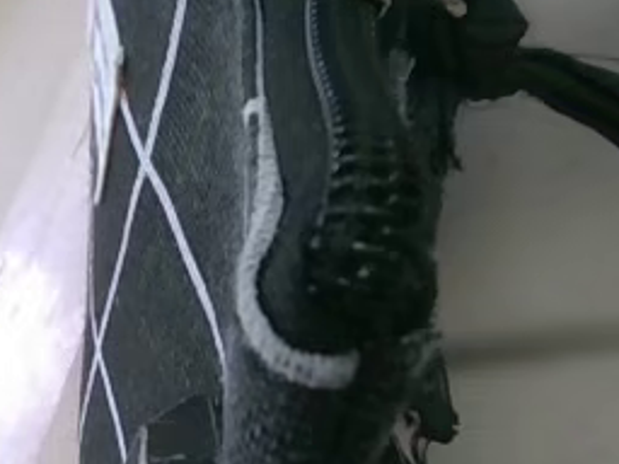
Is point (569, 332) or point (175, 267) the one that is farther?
point (569, 332)

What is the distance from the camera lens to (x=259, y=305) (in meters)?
0.061

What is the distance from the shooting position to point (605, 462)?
0.459 ft

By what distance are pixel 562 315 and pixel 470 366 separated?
0.64 inches

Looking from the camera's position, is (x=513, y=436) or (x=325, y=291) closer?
(x=325, y=291)

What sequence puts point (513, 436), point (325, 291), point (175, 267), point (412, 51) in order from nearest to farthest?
point (325, 291), point (412, 51), point (175, 267), point (513, 436)

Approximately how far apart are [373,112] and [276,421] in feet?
0.076

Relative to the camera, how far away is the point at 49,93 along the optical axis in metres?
0.304

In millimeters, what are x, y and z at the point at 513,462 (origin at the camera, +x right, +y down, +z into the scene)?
(30, 35, 146)

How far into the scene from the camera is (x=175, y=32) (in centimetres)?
11.1

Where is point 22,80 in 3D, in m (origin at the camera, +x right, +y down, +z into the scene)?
(-0.096, -0.051, 0.323)

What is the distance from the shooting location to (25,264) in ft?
0.818

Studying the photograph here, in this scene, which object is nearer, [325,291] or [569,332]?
[325,291]

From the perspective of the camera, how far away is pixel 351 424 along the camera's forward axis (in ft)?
0.200

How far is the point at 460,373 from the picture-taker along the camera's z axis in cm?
16.1

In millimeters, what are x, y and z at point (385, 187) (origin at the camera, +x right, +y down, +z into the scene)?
(5, -3, 64)

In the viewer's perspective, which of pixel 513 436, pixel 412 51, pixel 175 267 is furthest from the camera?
pixel 513 436

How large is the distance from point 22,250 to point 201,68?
165mm

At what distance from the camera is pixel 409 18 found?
0.302 ft

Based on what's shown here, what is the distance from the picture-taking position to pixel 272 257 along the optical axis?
0.063 metres

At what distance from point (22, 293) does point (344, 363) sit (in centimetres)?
19.6
